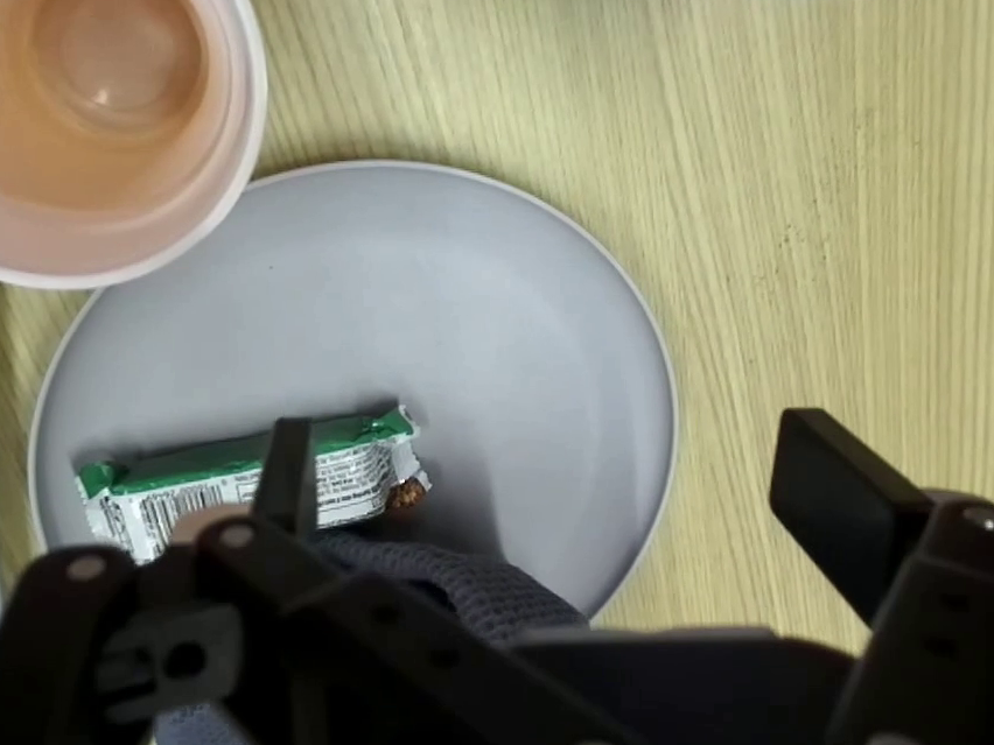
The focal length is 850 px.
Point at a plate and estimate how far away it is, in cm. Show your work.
Pixel: (447, 292)
Edge pixels: (65, 333), (675, 411)
Span in the image = sqrt((675 - 65)^2 + (411 - 333)^2) = 615 px
Physical span ≈ 24.7 cm
Distance from the camera = focal length * physical span / span in the image = 850 * 24.7 / 615 = 34.1 cm
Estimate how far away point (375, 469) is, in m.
0.337
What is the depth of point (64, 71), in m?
0.287
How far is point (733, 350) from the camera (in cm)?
37.2
